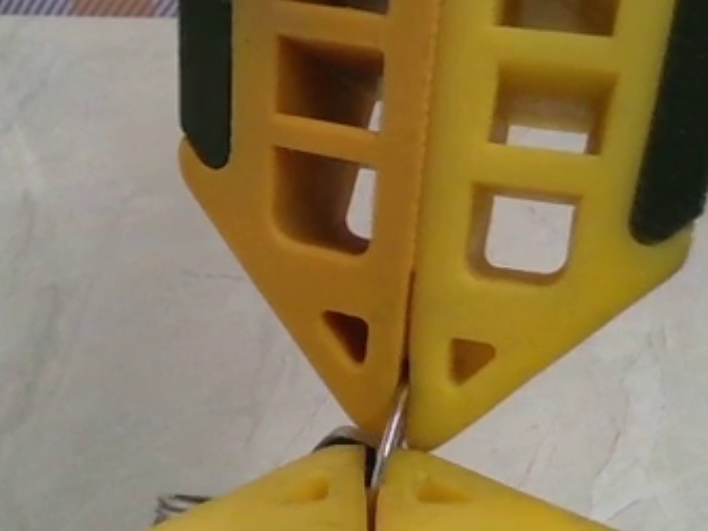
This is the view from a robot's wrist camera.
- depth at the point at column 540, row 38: 7.0 centimeters.
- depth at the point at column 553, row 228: 42.8 centimeters.
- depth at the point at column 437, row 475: 8.5 centimeters.
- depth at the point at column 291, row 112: 8.1 centimeters.
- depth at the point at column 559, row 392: 35.2 centimeters.
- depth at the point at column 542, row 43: 7.0 centimeters.
